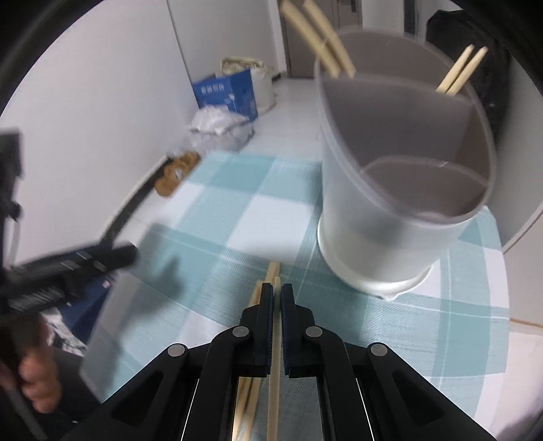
Estimate the camera's range to the point at (351, 107).
95 millimetres

Of the point at (288, 213) and the point at (226, 122), which lies nearer to the camera?
the point at (288, 213)

Which one's nearer, the point at (214, 196) or the point at (158, 364)?
the point at (158, 364)

